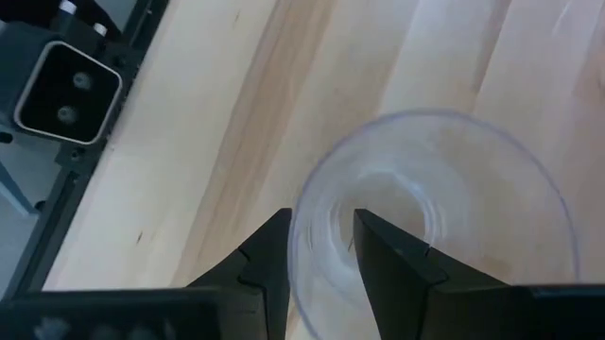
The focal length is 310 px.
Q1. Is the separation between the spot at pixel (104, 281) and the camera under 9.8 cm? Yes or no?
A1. No.

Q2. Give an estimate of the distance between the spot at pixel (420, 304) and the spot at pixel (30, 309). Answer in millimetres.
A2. Somewhere around 64 mm.

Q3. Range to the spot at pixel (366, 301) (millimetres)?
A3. The depth is 157 mm.

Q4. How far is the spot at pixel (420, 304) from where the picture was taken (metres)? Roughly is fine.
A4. It's roughly 0.06 m from the lens.

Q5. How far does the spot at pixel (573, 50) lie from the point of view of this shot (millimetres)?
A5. It's 157 mm away.

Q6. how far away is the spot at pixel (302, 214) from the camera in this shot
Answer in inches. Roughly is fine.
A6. It's roughly 7 in from the lens.

